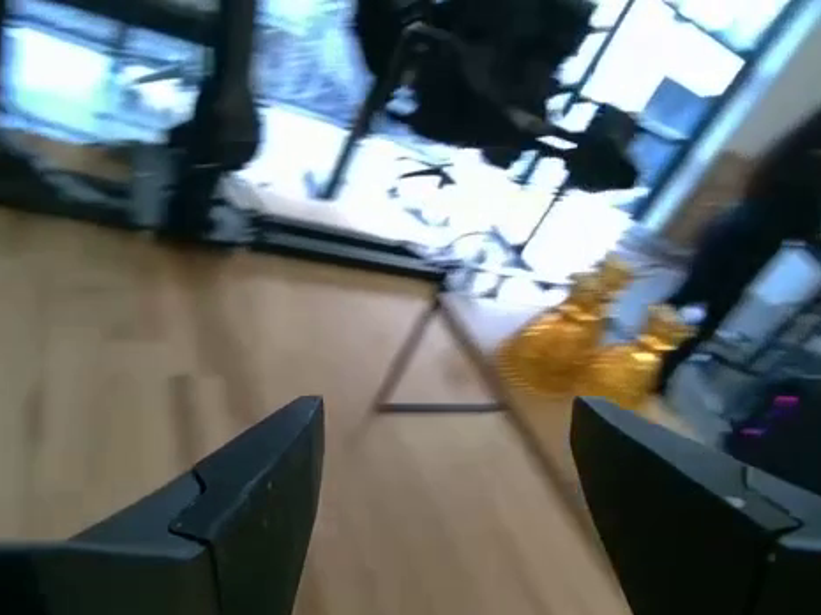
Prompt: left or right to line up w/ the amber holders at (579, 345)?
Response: Right

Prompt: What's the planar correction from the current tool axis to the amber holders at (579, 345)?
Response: 5.1 inches right, then 4.9 inches down

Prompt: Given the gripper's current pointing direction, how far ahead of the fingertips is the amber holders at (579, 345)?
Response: Roughly 12.8 inches

